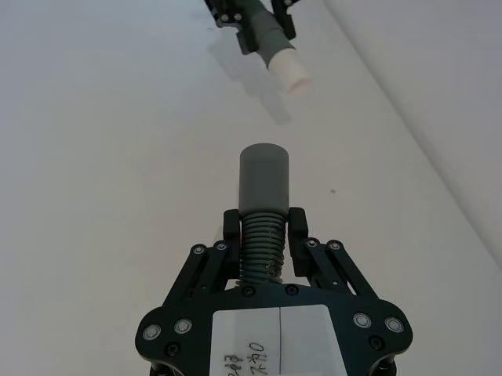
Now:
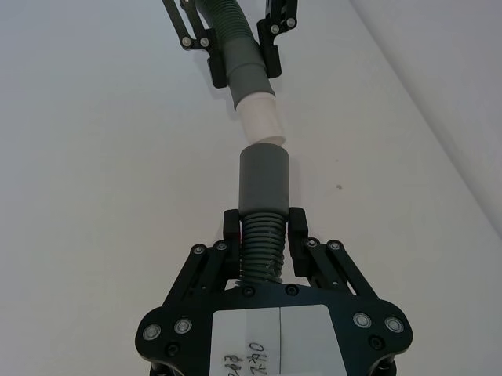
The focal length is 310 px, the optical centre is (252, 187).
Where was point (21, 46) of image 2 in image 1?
[16, 69]
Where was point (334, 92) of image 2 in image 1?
[310, 103]
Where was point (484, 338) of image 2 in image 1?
[458, 317]
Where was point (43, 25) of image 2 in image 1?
[36, 49]
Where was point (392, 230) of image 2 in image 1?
[370, 224]
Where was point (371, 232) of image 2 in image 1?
[351, 226]
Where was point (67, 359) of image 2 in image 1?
[71, 358]
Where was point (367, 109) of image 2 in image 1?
[341, 117]
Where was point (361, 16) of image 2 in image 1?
[331, 35]
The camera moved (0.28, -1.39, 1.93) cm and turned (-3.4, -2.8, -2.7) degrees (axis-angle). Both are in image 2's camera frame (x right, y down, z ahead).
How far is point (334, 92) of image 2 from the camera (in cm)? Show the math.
Match in image 1: (310, 103)
Lens distortion: small
Corrected for the turn = (310, 103) rotated by (3.4, 2.8, 2.7) degrees = (332, 85)
Shift in y = 85 - 92 = -7 px, too small to triangulate
Depth by eye ≈ 31.4 cm
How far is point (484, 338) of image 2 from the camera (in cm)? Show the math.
Match in image 1: (458, 317)
Lens distortion: small
Corrected for the turn = (458, 317) rotated by (3.4, 2.8, 2.7) degrees = (469, 310)
Shift in y = 310 - 338 = -28 px
Pixels from centre = 310 - 187 = 123 px
Depth = (focal length * move down - pixels from centre * move ahead) / shift = (310 * (-1.39) - 123 * 1.93) / (-28) = (-430.9 - 237.39) / (-28) = -668.29 / (-28) = 23.9 cm
